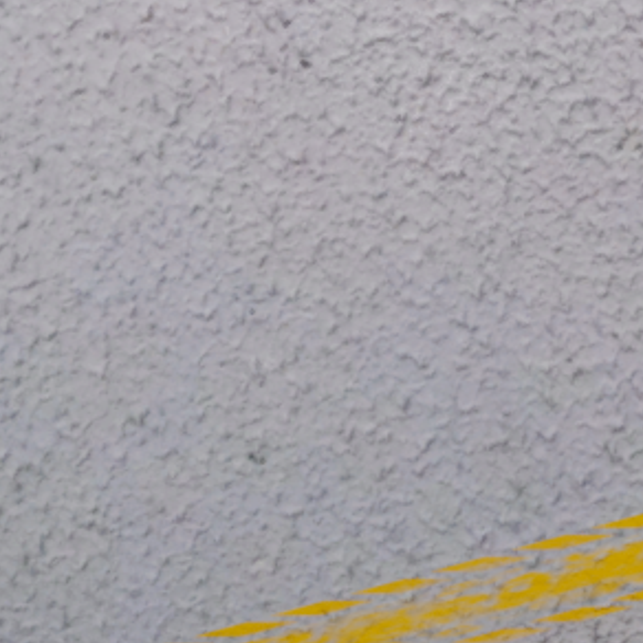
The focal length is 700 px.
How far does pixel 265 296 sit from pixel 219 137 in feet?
0.64

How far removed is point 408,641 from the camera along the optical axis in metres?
0.98

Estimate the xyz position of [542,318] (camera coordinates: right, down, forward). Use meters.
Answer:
(0.26, -0.01, 0.90)

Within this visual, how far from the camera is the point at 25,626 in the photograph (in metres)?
0.91

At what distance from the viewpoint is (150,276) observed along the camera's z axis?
32.4 inches

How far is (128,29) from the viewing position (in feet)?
2.45

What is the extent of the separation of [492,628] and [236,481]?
366 mm

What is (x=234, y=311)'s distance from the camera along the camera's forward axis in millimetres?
847

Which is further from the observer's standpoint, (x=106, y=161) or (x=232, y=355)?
(x=232, y=355)

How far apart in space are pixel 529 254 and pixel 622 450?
0.88ft

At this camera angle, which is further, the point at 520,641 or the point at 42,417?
the point at 520,641

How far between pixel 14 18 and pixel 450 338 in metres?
0.64

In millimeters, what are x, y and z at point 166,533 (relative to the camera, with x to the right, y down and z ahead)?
(-194, 250, 902)

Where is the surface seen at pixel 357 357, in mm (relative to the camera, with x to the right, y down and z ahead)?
(39, 37, 881)

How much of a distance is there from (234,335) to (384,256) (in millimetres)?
202

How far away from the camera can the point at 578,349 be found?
916 millimetres

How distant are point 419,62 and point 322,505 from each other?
544 millimetres

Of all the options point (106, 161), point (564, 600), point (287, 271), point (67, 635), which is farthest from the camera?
point (564, 600)

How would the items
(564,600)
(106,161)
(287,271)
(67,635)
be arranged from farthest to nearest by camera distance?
(564,600)
(67,635)
(287,271)
(106,161)

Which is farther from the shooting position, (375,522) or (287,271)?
(375,522)

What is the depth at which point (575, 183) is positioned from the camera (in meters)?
0.87

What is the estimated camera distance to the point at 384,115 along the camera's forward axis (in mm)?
814

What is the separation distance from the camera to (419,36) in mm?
797
